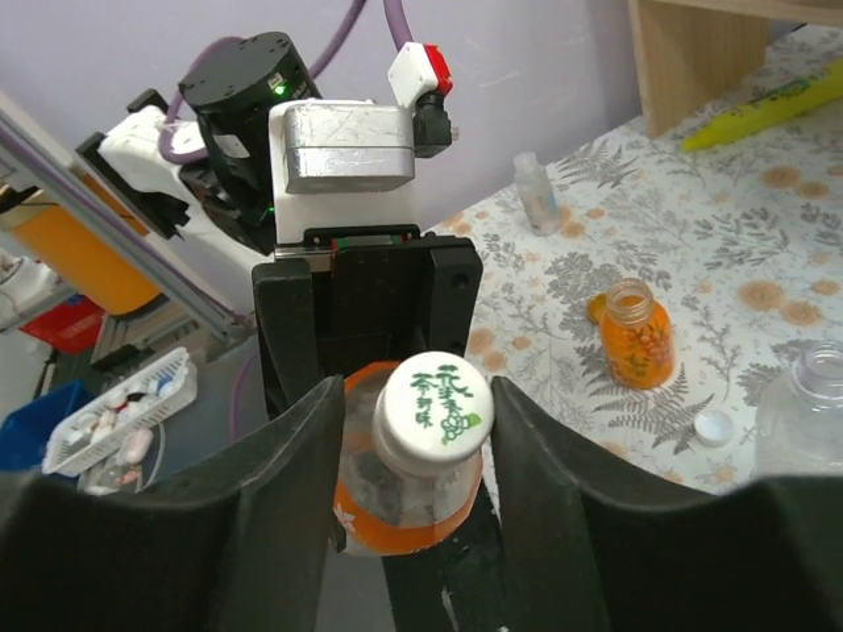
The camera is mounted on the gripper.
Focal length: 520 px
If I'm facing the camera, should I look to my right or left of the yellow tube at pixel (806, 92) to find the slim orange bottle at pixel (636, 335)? right
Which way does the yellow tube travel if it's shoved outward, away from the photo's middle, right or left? right
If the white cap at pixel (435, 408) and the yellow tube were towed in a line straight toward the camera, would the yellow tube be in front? no
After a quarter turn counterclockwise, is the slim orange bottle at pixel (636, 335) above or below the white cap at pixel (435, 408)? above
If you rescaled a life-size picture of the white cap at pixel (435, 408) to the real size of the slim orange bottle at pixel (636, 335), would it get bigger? yes
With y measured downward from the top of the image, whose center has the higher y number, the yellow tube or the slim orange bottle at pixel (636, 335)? the slim orange bottle
